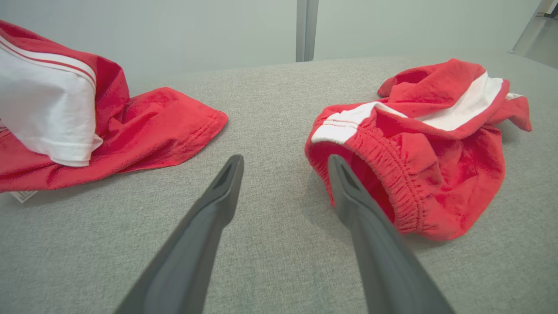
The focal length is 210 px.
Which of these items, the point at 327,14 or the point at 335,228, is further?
the point at 327,14

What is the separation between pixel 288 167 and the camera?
218 mm

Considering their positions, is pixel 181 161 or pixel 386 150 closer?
pixel 386 150

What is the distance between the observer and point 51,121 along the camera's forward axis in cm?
18.7

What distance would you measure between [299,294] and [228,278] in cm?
5.2

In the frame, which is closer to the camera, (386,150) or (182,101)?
(386,150)

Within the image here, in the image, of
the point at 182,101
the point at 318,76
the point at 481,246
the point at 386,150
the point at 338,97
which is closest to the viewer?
the point at 386,150

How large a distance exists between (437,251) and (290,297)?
122 mm

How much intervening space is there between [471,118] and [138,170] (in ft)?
1.086

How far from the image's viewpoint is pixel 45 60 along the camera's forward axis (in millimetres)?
182

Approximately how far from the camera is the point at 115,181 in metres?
0.212

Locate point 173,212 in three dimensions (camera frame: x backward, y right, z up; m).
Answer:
(-0.187, -0.092, -0.055)

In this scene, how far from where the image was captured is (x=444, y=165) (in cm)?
19.1

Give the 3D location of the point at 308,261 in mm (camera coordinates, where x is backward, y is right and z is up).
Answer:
(-161, 24, -85)

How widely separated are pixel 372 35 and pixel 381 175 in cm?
81.0

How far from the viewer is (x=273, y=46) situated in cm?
70.5

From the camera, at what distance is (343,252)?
0.541 ft

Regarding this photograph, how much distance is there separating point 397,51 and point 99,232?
98.9cm

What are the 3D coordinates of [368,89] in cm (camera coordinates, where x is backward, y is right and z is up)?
(-32.3, 13.8, 9.3)

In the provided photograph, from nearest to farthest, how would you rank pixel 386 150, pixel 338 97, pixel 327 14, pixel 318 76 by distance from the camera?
pixel 386 150
pixel 338 97
pixel 318 76
pixel 327 14

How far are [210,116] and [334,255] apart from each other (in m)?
0.190

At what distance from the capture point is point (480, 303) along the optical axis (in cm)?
14.4

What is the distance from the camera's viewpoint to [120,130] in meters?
0.234
